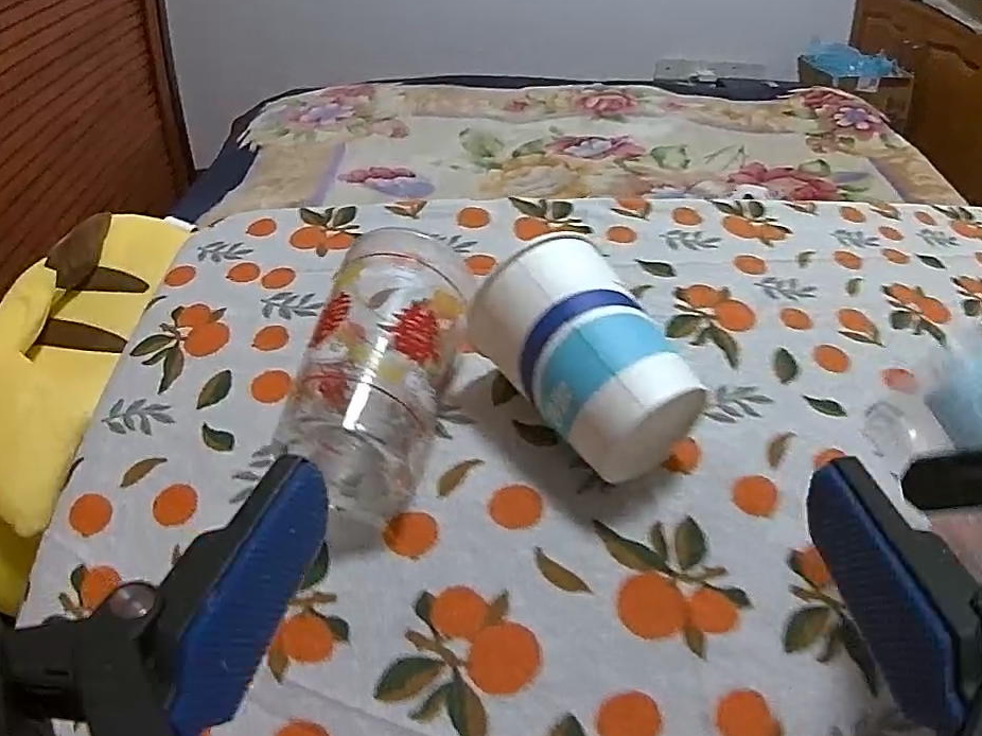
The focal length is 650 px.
1. With respect to the white paper cup, is the yellow plush toy on the right or the left as seen in the photo?
left
2. Is the white paper cup too wide to go between the gripper's fingers at their full opening of 2.6 centimeters? Write 1 for yes and 0 for no.
1
